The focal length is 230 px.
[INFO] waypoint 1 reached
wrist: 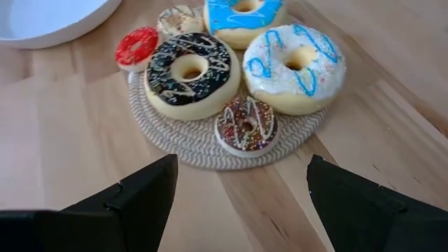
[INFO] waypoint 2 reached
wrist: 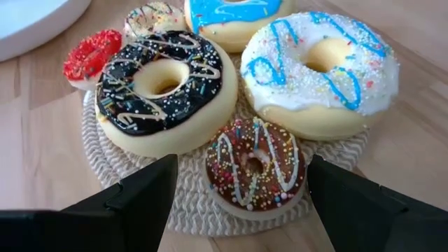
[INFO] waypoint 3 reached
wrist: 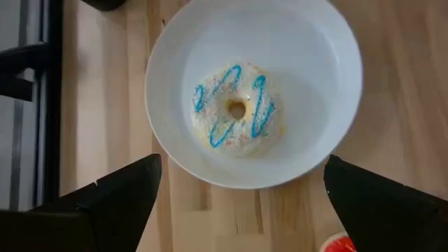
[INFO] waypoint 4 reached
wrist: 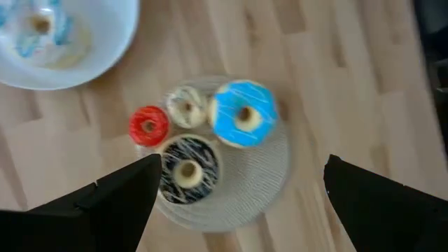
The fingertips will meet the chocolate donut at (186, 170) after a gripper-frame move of 5.5 cm left, 7.5 cm down and 12.6 cm forward.
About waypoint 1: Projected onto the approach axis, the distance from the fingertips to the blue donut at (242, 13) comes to 13.0 cm.
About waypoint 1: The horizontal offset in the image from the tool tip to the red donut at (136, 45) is 9.4 cm left.
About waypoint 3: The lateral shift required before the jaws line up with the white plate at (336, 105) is 7.9 cm right.
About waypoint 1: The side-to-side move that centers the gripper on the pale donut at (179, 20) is 5.6 cm left.
